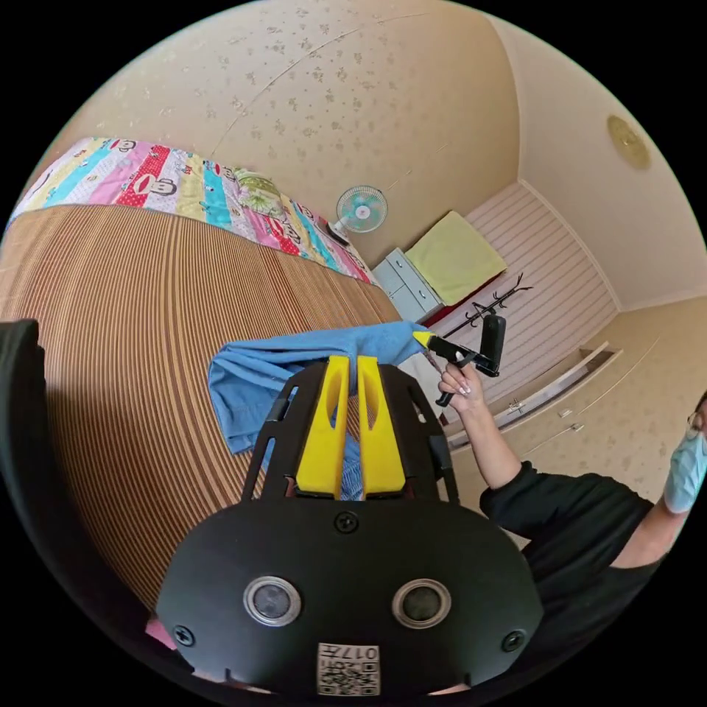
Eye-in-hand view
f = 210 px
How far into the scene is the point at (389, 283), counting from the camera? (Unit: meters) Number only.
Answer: 2.519
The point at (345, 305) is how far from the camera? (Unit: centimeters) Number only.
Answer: 93.6
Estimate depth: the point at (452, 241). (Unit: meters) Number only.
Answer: 2.189
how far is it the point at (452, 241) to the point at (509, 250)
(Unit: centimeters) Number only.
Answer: 89.4
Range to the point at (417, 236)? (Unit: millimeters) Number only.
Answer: 2400
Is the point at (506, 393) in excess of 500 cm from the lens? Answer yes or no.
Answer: No.
